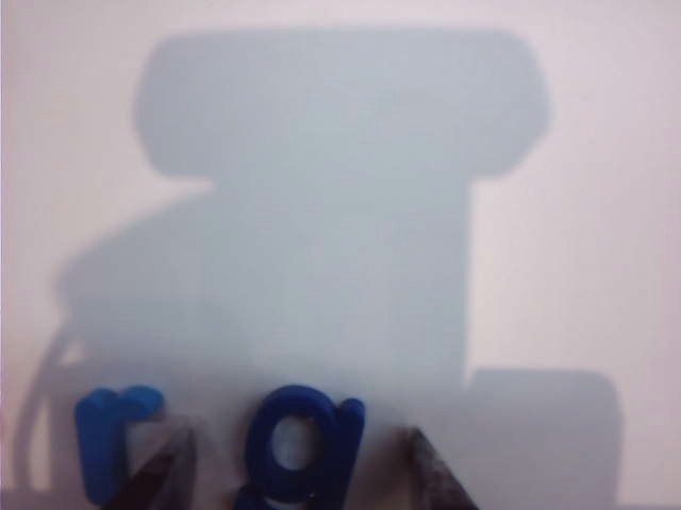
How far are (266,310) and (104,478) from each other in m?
0.043

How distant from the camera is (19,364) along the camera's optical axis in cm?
9.4

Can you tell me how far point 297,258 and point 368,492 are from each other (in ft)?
0.156

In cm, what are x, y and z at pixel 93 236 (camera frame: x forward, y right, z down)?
(9.1, -4.7, -0.3)

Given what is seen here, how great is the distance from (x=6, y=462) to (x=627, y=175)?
13.1 centimetres

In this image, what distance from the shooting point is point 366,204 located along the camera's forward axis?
0.089 meters

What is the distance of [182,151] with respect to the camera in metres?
0.089

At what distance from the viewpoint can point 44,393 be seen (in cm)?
9.4

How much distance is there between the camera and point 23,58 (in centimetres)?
8.8

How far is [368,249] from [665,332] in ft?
0.186

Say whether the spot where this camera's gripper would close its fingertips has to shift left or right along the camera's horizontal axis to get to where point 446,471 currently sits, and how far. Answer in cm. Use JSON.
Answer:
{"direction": "right", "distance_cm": 2.6}

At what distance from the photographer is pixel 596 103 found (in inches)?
3.37

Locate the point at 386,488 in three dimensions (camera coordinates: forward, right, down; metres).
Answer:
(0.094, 0.008, 0.046)

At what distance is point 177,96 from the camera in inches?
3.46

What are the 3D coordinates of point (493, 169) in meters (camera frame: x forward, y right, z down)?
(0.087, 0.026, -0.015)

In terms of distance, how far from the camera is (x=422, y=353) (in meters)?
0.091

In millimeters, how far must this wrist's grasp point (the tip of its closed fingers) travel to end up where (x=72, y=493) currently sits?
47

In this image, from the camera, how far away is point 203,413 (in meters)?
0.094

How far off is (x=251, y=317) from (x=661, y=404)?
0.258ft

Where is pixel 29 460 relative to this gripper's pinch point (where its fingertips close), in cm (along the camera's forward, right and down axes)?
(0.0, -5.4, 0.4)

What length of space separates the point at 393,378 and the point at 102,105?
74mm
